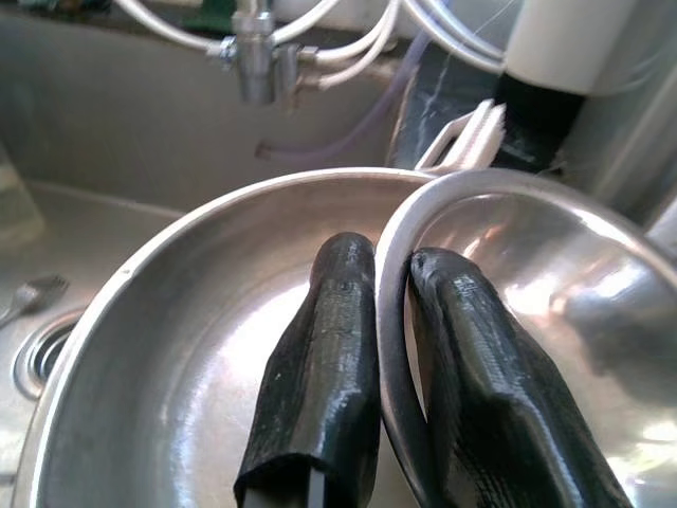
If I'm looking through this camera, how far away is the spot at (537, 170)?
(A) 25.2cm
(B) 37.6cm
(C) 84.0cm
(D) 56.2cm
(A)
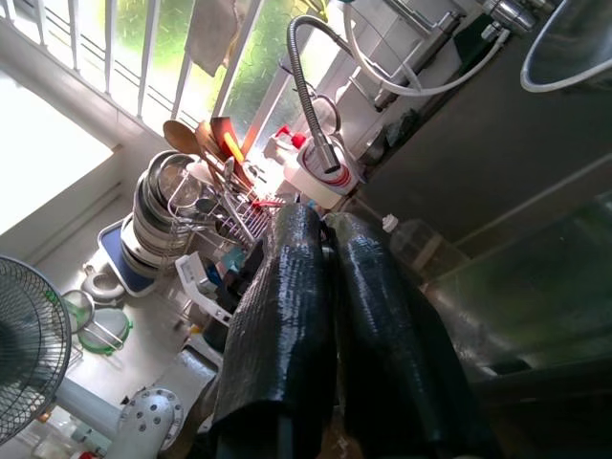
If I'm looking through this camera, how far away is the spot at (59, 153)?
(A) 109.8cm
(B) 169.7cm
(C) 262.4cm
(A)
